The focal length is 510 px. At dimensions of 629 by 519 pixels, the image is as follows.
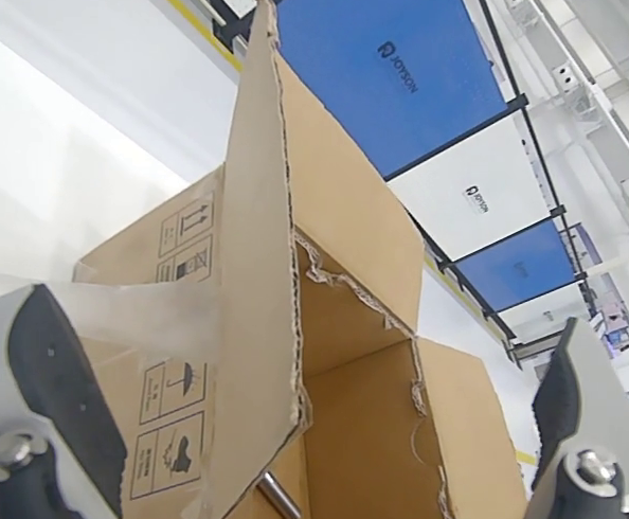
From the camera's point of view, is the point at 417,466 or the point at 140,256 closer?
the point at 140,256

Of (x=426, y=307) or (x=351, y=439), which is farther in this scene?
(x=426, y=307)

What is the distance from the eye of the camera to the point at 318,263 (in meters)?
0.430

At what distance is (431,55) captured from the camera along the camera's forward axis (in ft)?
8.886

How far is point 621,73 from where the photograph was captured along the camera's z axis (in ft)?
24.720

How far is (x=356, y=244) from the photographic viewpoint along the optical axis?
0.470 metres

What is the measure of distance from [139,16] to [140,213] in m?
1.733

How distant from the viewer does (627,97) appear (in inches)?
294.68

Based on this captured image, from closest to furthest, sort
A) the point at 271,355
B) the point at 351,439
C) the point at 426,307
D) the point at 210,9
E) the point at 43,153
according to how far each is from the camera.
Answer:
the point at 271,355, the point at 43,153, the point at 351,439, the point at 210,9, the point at 426,307

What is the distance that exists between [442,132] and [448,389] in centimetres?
282.4

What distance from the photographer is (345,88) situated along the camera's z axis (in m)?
2.822

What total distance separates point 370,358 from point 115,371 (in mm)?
330

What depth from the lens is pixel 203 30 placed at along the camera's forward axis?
233.7 cm

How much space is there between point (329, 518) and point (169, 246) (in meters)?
0.340

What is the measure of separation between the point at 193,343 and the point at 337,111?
2854 mm

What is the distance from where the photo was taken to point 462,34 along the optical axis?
103.47 inches

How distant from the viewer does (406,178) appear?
134.93 inches

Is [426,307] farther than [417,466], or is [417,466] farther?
[426,307]

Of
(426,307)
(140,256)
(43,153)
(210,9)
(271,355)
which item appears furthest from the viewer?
(426,307)

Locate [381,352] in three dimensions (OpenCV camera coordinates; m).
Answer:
(0.076, 0.104, 0.564)

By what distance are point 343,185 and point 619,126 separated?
304.00 inches

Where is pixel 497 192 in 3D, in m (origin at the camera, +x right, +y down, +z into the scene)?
(1.308, -0.480, 3.660)

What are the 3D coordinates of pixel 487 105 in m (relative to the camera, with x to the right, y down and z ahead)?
(1.012, -0.901, 3.015)
